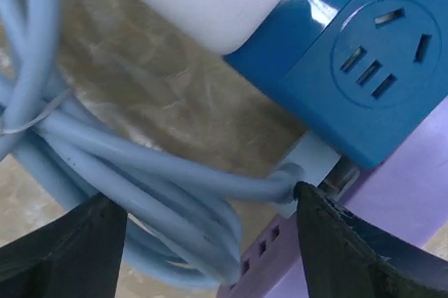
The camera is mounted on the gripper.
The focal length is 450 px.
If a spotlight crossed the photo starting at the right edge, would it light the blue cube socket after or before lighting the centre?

before

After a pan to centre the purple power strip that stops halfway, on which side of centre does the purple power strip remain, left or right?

right

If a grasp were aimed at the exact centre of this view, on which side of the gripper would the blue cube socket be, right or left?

right

